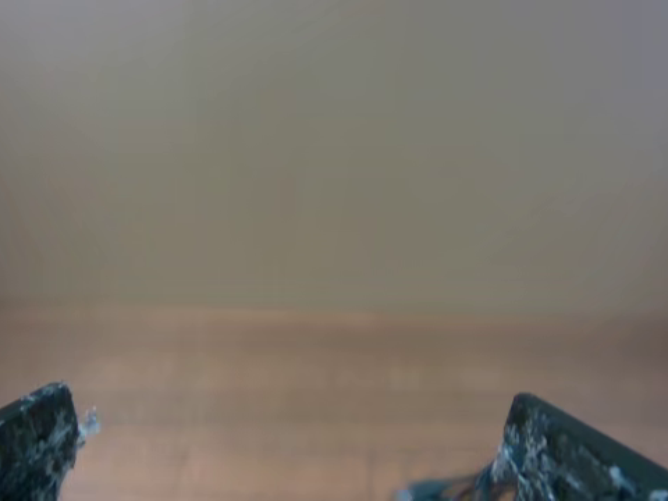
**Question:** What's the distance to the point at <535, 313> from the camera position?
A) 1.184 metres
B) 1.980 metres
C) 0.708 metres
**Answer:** C

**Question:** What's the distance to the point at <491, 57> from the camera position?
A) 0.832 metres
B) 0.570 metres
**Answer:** B

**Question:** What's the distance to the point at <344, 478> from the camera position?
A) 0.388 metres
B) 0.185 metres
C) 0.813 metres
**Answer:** A

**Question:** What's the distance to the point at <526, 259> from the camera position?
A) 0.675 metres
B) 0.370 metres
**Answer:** A

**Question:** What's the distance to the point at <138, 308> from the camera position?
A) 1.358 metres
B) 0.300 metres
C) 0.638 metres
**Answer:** C

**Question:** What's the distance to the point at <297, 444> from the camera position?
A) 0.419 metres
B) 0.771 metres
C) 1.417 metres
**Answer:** A

